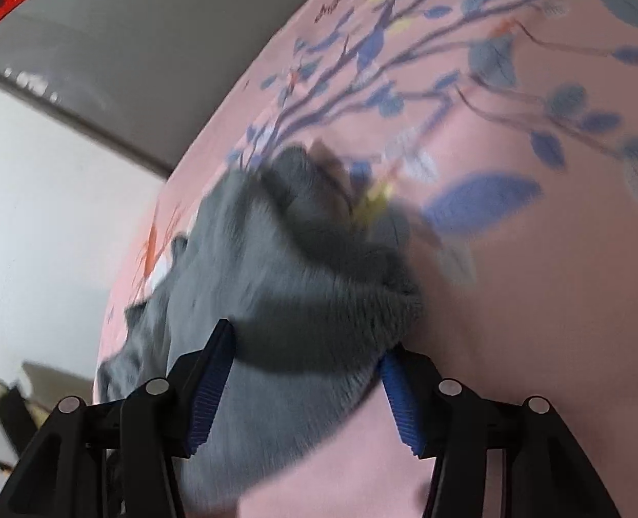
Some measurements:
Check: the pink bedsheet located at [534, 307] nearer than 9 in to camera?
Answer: yes
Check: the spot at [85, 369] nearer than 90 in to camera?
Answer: yes
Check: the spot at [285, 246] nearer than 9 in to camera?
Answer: yes
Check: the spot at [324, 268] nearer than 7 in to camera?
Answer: yes
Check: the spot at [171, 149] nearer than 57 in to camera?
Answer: yes
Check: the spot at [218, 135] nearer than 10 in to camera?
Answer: no
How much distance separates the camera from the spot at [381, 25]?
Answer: 8.9 in
